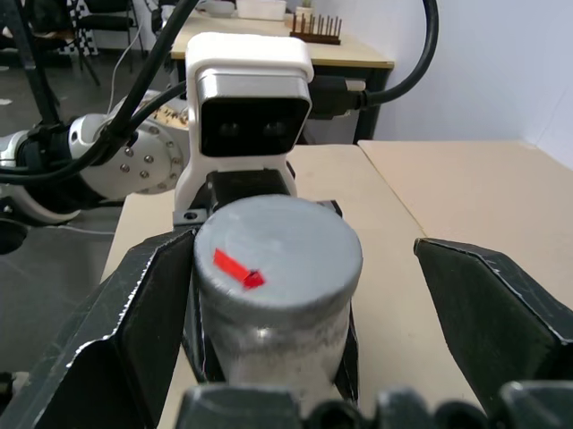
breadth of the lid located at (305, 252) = 4.3 centimetres.
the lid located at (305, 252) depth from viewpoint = 9.4 centimetres.
